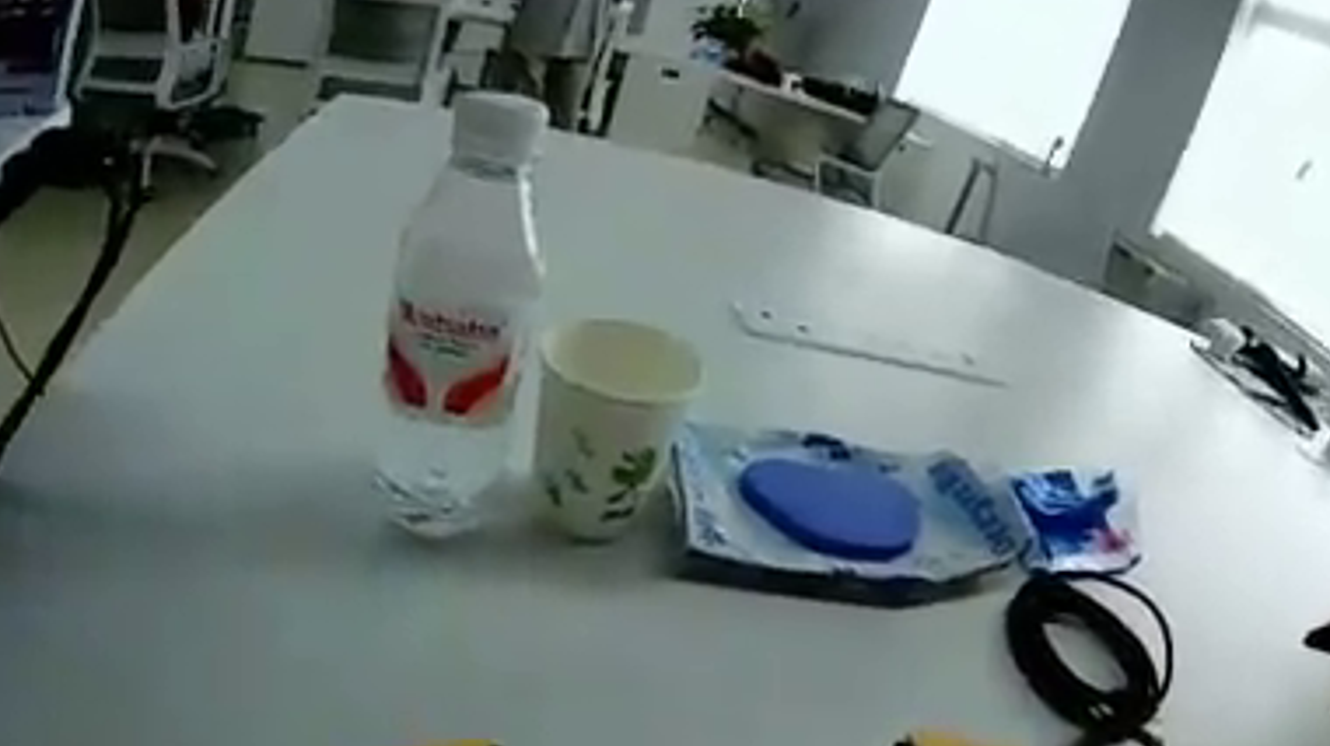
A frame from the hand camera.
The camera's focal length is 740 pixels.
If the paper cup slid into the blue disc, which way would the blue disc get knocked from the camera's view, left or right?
Right
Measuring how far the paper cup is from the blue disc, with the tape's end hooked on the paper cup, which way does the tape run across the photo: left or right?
Right
